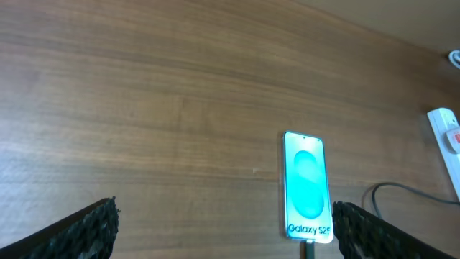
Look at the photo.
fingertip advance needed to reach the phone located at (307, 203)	17.0 centimeters
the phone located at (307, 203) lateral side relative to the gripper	right
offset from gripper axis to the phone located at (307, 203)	right by 10.5 centimeters and down by 15.7 centimeters
